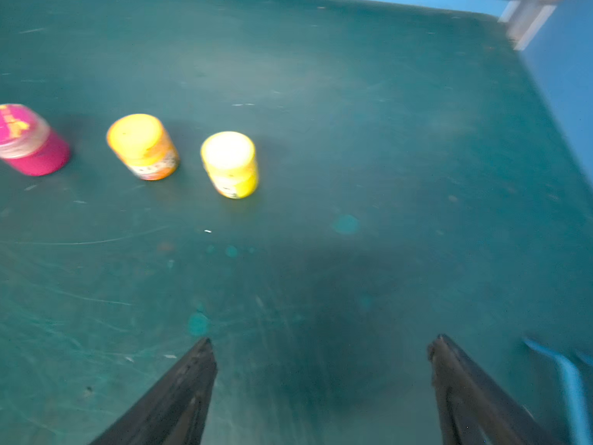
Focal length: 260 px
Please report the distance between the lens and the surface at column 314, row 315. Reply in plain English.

Looks like 17.7cm.

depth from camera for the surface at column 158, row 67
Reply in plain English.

Approximately 26.9cm.

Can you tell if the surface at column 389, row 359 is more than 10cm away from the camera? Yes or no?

Yes

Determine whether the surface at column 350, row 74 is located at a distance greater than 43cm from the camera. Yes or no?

No

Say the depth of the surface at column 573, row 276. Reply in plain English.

It's roughly 19.2cm from the lens.

